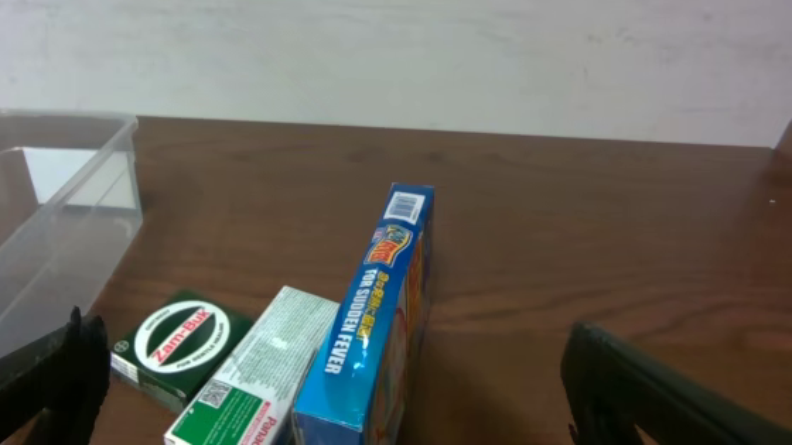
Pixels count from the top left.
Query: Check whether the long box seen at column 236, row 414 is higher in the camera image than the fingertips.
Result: Nope.
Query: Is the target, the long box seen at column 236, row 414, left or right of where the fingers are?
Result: left
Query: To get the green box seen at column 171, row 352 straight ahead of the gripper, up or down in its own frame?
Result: down
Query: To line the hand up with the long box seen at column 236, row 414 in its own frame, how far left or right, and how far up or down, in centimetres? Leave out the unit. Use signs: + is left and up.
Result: [5, -13]
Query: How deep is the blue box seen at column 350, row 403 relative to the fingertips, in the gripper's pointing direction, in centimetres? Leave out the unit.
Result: 4
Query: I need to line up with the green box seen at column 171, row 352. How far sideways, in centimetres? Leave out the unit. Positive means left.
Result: 10
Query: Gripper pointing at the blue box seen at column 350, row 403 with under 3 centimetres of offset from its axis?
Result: Nope.
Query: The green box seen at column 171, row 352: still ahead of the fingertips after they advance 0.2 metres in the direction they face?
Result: Nope.
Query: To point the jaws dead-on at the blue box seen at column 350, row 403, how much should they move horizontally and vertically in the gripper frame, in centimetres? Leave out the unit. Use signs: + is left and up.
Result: [-1, -6]
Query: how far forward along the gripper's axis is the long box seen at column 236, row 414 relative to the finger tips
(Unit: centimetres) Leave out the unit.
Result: 9
